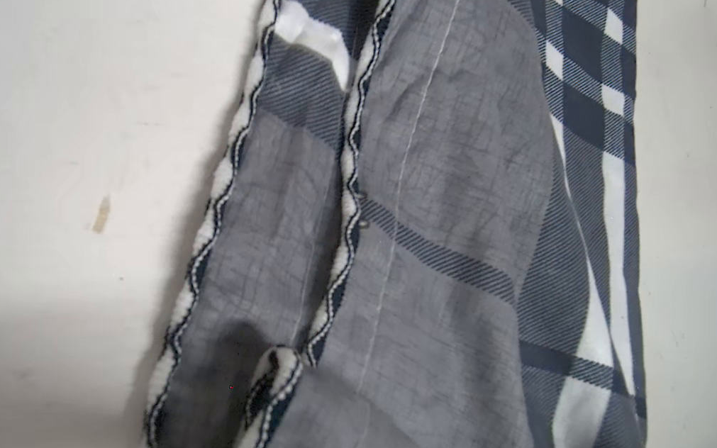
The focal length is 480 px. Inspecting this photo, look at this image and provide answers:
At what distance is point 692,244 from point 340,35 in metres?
0.278

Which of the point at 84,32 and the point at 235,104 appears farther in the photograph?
the point at 235,104

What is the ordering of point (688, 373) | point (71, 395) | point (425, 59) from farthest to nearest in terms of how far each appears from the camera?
point (688, 373) > point (425, 59) > point (71, 395)

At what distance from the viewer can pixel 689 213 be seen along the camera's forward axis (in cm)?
34.0

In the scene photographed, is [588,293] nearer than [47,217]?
No

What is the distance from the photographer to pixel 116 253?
0.095m

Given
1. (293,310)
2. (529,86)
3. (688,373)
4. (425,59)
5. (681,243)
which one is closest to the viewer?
(293,310)

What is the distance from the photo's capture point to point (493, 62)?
0.176 meters

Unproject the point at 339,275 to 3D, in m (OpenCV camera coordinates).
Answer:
(-0.006, 0.012, 0.122)

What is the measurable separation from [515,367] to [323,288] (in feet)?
0.210

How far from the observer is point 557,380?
170 mm

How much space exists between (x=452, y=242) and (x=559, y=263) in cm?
5.3

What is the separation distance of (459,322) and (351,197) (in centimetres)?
4.6

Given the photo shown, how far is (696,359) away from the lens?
302 mm

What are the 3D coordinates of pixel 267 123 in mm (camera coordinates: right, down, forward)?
(-24, -24, 122)

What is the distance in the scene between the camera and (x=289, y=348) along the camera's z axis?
110 mm

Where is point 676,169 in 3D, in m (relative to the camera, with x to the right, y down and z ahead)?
(0.177, -0.027, 0.341)

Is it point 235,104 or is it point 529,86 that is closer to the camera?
point 235,104

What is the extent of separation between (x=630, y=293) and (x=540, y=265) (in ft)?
0.323

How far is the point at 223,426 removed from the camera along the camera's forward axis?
9.8 centimetres

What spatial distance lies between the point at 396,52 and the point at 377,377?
87 millimetres

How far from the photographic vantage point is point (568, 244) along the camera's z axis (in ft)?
0.616

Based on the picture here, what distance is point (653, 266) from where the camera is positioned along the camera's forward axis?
287 millimetres
